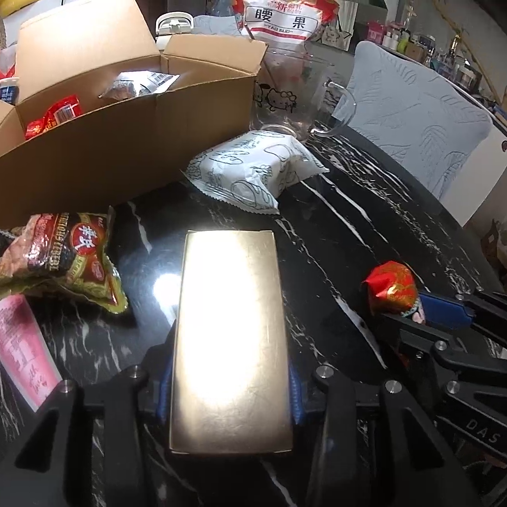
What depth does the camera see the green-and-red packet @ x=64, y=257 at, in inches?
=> Approximately 4.3 in.
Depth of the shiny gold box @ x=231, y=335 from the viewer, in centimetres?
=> Approximately 8.9 cm.
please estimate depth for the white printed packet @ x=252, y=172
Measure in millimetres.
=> Approximately 142 mm.
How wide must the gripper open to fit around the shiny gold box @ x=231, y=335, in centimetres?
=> Approximately 4.4 cm.
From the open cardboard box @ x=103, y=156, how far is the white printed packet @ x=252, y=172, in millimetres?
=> Approximately 101 mm.
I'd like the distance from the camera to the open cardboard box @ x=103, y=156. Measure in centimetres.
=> Approximately 13.5 cm.
